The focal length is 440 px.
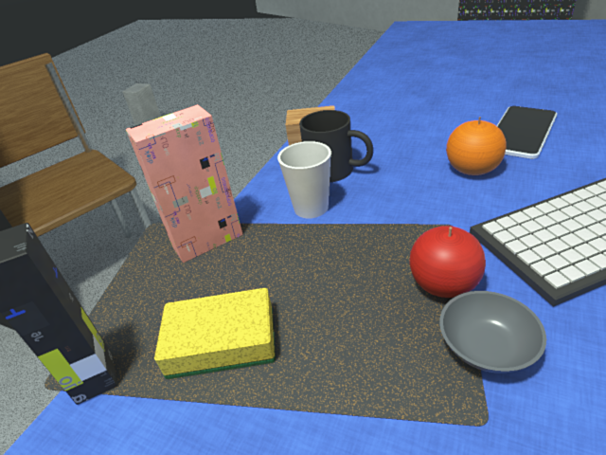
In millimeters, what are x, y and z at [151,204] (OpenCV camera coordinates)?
(-788, -121, 2306)

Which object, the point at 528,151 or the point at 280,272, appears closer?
the point at 280,272

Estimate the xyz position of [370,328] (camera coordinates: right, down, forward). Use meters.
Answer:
(0.068, 0.101, 0.443)

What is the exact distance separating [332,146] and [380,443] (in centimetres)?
39.3

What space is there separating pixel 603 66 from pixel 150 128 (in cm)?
87.7

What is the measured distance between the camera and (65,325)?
36.2 centimetres

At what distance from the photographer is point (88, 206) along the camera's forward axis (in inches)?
59.23

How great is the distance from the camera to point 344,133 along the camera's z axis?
2.036 ft

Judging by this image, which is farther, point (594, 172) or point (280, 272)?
point (594, 172)

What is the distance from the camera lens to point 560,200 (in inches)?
21.22

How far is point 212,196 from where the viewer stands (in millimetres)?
530

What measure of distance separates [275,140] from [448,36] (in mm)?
1673

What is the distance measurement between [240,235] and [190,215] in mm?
79

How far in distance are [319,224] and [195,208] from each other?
162mm

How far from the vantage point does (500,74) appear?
2.944 ft

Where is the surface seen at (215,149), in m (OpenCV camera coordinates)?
(-0.099, -0.089, 0.501)

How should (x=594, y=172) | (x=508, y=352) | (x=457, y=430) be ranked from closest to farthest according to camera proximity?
1. (x=457, y=430)
2. (x=508, y=352)
3. (x=594, y=172)

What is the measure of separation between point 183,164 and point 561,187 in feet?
1.59

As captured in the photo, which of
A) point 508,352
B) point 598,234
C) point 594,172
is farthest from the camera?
point 594,172

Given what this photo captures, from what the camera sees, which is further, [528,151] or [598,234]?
[528,151]

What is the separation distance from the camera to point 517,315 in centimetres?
41.3

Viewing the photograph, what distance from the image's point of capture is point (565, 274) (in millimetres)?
447

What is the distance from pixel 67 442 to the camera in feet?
1.27
